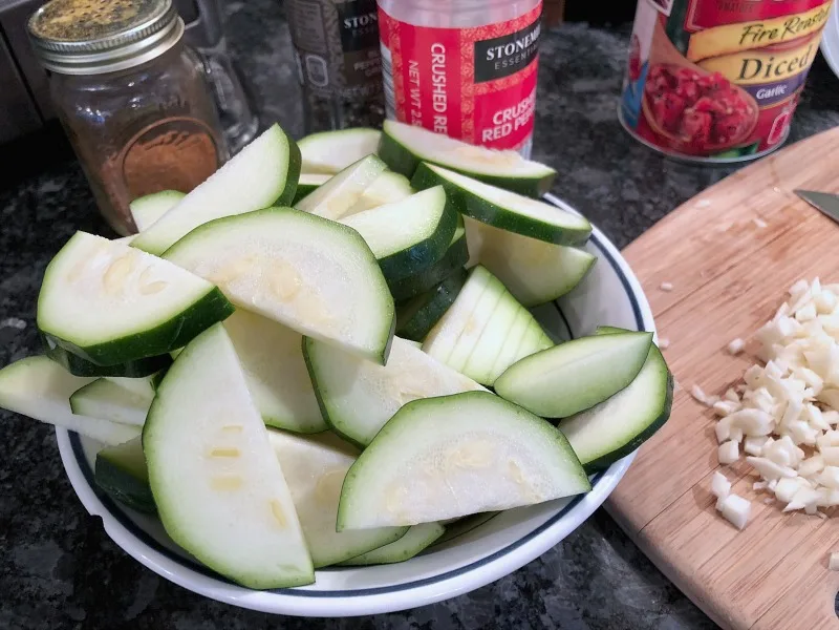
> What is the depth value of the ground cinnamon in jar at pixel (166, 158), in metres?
0.501 m
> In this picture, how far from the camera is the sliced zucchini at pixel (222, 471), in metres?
0.324 m
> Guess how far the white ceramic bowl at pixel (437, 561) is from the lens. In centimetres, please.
33.3 cm
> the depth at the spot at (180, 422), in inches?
12.7 in
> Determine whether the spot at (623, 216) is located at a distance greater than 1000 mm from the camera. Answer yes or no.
No
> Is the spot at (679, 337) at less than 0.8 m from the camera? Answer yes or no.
Yes
